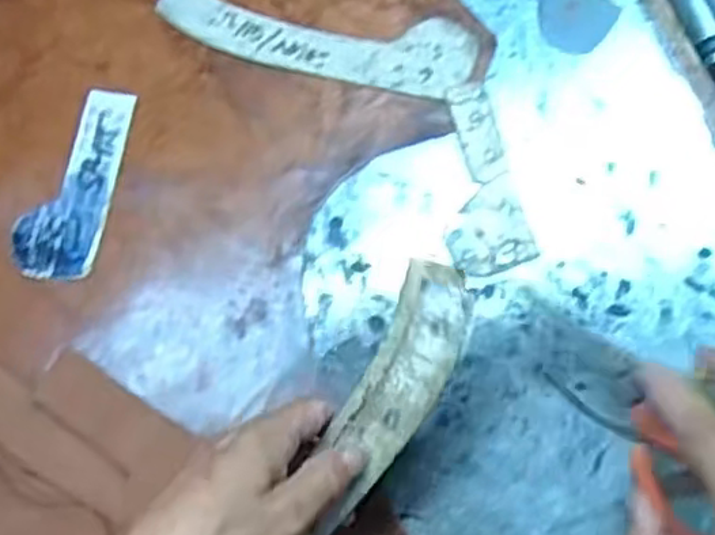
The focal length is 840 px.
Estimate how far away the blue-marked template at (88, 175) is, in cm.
51.6
